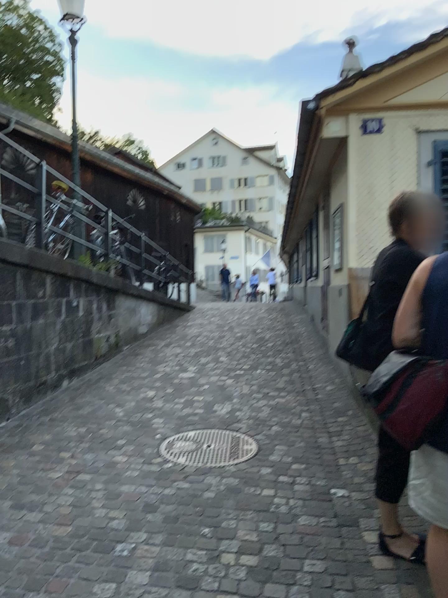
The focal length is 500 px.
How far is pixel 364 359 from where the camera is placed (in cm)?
237

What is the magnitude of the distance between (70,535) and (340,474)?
170cm

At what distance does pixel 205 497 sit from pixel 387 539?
1.04 meters

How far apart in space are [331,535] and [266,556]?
0.39m

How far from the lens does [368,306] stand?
2281 mm

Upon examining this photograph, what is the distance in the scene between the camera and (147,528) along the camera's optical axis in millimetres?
2557

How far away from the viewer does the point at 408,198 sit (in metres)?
2.23

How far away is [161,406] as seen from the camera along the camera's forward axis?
468 cm

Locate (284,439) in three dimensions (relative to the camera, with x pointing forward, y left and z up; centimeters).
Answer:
(386, -48, -114)

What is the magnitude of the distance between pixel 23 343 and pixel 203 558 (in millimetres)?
3009

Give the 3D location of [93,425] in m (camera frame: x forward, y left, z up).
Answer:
(4.16, 1.09, -1.11)

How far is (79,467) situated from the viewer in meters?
3.31

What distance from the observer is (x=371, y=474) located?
10.5 ft

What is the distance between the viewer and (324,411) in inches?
179

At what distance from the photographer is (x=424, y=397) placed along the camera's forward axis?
1.59 metres

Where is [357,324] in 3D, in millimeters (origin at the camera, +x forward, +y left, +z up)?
(2338, -632, -152)

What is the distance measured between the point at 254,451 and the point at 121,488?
3.43 feet
